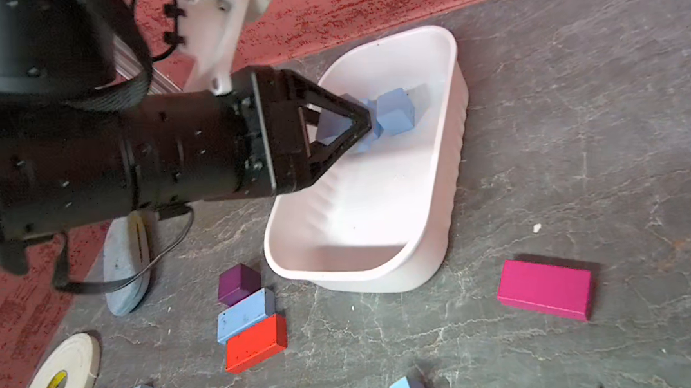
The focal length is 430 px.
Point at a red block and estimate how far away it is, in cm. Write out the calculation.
Position in the image: (261, 341)
Endpoints: (226, 360), (286, 328)
Apparent span = sqrt((286 - 226)^2 + (360 - 328)^2) = 68 px
Real span ≈ 6.5 cm
Distance = focal length * real span / apparent span = 430 * 6.5 / 68 = 41.1 cm
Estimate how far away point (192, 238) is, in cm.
56.0
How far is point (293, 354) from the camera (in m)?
0.391
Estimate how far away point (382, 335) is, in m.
0.357
